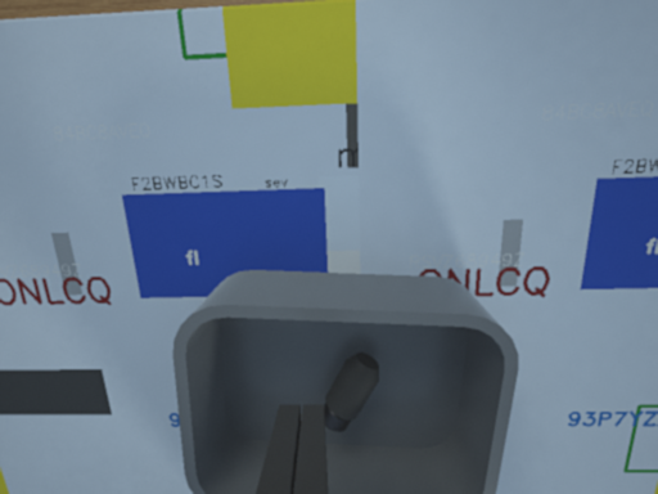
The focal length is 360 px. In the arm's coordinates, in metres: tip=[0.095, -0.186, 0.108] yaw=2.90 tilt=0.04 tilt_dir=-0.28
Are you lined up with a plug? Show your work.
Plug: at (350, 391)
Where the gripper would land: (318, 323)
Offset right in the image: about 0.019 m
Offset up in the image: about -0.030 m
Image right, in the arm's axes = (cos(yaw), sin(yaw)) = (cos(2.90), sin(2.90)) = (-0.971, 0.239)
Image up, in the arm's axes = (-sin(yaw), cos(yaw)) = (-0.239, -0.971)
Move = offset right * image right + offset up * image up = 0.019 * (-0.971, 0.239) + (-0.030) * (-0.239, -0.971) = (-0.011, 0.034) m
New position = tip + move = (0.095, -0.186) + (-0.011, 0.034) = (0.084, -0.152) m
Distance to move = sqrt((-0.011)^2 + 0.034^2) = 0.036 m
Lined up (within 0.02 m)? 0.036 >= 0.02, so no
